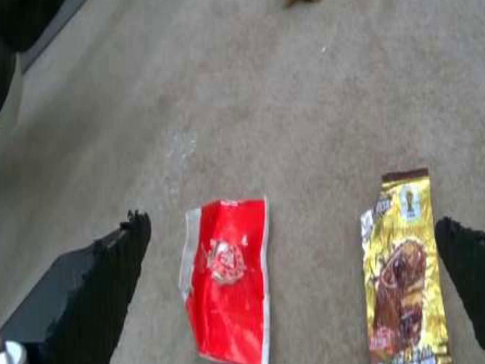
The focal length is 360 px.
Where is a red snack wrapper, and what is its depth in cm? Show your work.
Location: (222, 280)
Opposite edges: (179, 286), (267, 284)
Size in the image = √((267 − 179)² + (286 − 284)²) = 88 px
Actual size ≈ 9.5 cm
Depth = focal length × actual size / size in the image = 360 × 9.5 / 88 = 38.9 cm
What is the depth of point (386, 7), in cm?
58.0
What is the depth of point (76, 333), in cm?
8.1
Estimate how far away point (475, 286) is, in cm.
10.4
